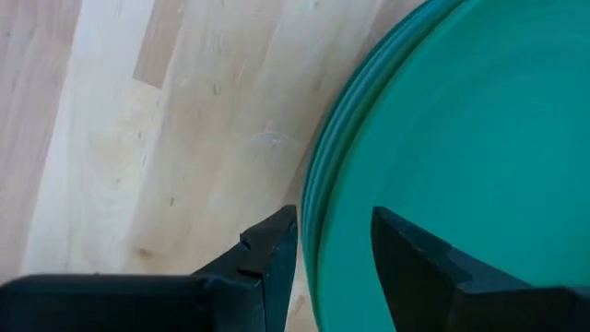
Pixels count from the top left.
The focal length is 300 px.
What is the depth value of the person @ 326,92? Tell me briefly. This photo doesn't show any person.
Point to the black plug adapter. I can't see the black plug adapter here.
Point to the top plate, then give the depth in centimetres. 479,138, 16.7 cm
